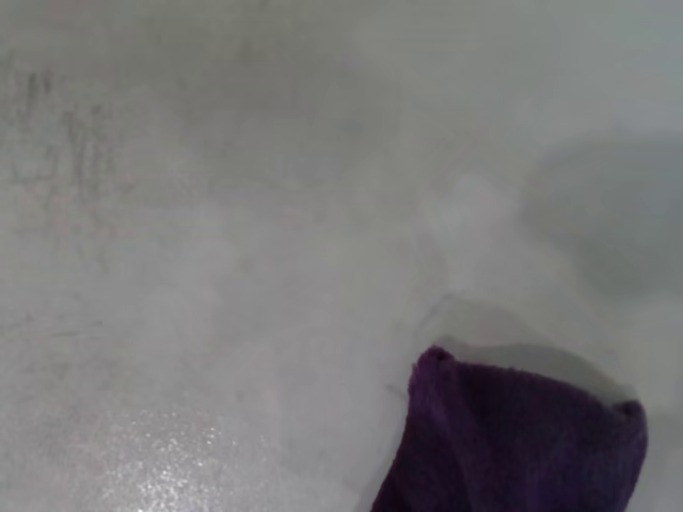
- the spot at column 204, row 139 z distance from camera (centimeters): 21
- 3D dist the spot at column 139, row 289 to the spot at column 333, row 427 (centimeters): 7
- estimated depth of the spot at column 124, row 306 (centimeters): 20
